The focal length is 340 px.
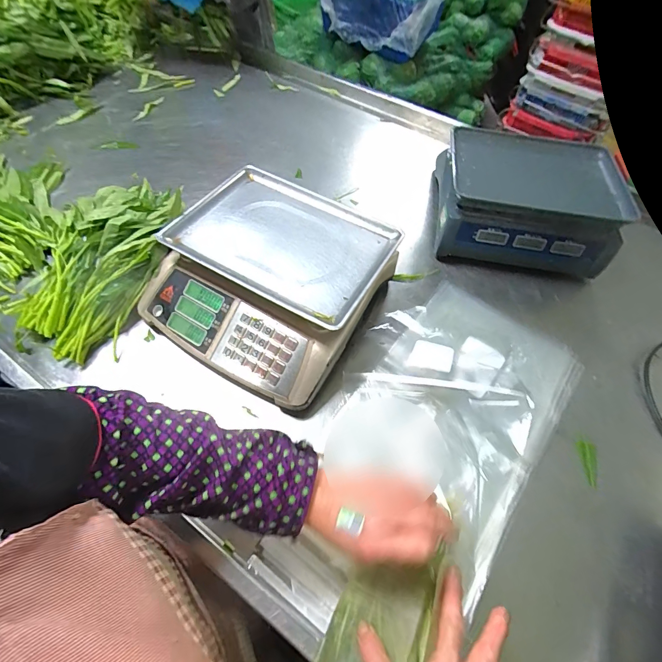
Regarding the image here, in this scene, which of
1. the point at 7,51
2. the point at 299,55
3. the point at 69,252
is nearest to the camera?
the point at 69,252

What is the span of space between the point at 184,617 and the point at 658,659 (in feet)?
1.80

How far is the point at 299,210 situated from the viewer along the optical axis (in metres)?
0.61

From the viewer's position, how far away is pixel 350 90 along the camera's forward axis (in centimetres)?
104.1

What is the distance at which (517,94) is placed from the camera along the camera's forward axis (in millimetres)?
1670

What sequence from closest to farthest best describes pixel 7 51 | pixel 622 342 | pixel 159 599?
pixel 159 599 → pixel 622 342 → pixel 7 51

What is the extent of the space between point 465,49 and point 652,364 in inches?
90.18

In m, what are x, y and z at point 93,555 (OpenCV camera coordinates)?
(-0.147, 0.139, 0.213)

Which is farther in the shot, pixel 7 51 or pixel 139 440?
pixel 7 51

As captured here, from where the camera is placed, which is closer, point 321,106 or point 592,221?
point 592,221

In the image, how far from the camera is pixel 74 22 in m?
0.92

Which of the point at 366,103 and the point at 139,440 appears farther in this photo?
the point at 366,103

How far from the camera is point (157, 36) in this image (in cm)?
107.5

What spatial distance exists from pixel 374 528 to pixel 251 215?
0.51m

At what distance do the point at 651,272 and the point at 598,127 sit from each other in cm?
117.3

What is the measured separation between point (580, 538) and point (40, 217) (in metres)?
1.04

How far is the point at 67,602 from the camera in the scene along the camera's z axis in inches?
7.21

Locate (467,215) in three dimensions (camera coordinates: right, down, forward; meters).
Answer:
(0.254, -0.215, 0.641)

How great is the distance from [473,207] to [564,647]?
663mm

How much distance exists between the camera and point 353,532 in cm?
30.4

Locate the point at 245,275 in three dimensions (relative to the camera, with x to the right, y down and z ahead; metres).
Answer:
(-0.129, -0.083, 0.519)

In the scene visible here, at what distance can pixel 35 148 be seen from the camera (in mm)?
792

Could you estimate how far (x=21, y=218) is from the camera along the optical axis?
62.9 centimetres
